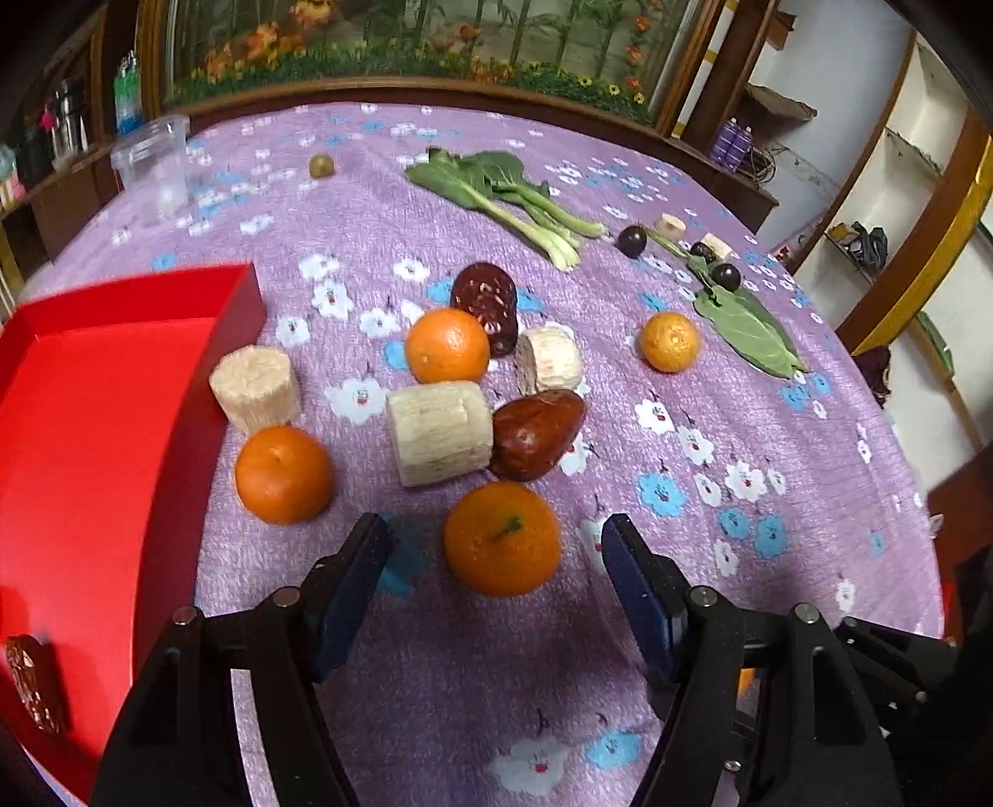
the orange @ (x=501, y=531), width
Answer in m. Return JSON.
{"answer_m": 0.034}
Measure the straight-line distance from the orange @ (x=501, y=531) to the purple floral cloth @ (x=777, y=491). Answer in m. Return JSON.
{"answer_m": 0.172}
